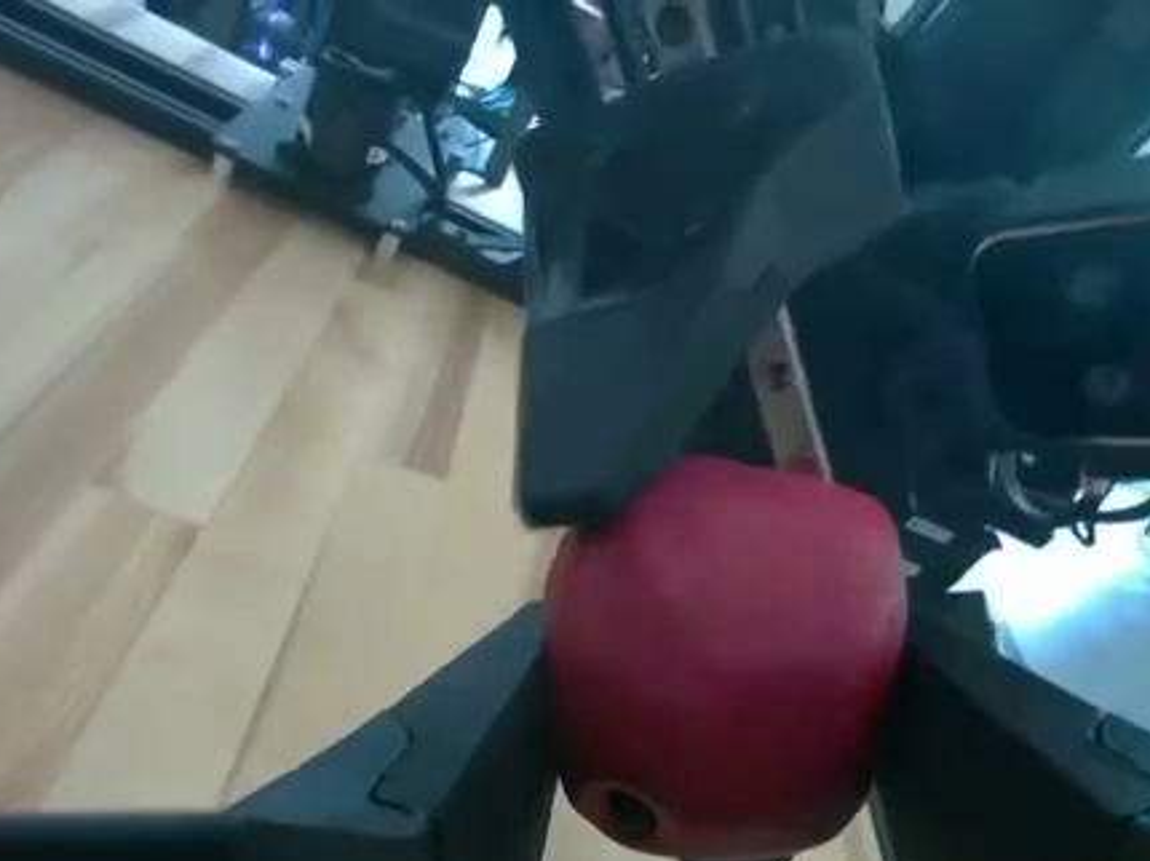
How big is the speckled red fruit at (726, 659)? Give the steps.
Actual size ≈ 4.2 cm
Endpoints: (726, 461), (726, 859)
Apparent size = 859 − 461 = 398 px
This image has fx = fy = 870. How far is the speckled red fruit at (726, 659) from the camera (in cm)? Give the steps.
Depth = focal length × actual size ÷ apparent size = 870 × 4.2 ÷ 398 = 9.2 cm
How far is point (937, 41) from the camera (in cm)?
19.6
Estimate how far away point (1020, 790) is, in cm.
7.0
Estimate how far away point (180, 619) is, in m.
0.308
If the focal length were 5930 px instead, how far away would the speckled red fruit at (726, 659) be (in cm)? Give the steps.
Depth = focal length × actual size ÷ apparent size = 5930 × 4.2 ÷ 398 = 62.6 cm
